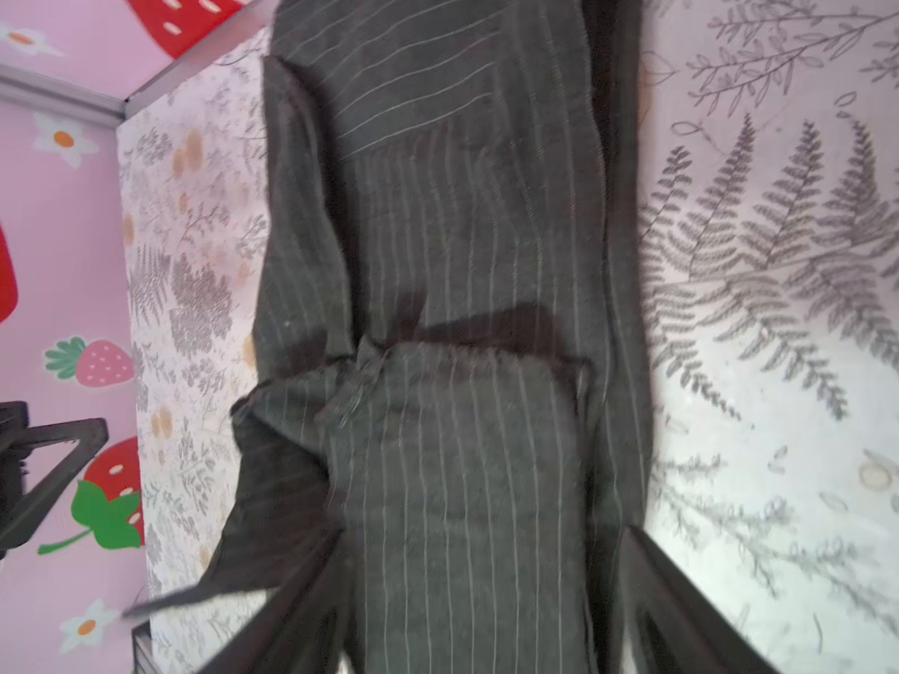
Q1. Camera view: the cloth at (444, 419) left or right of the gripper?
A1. left

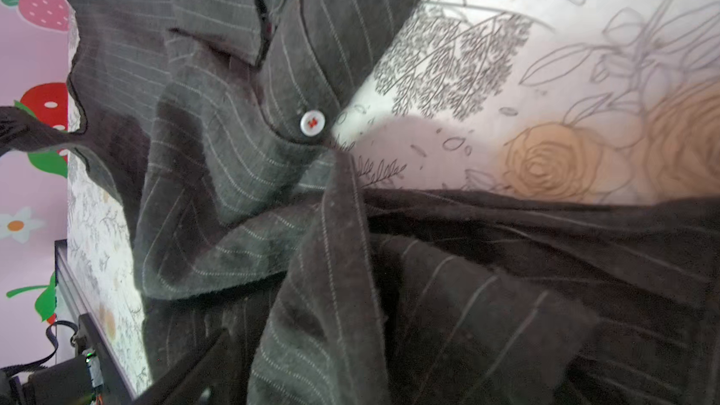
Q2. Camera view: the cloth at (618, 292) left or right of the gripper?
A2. right

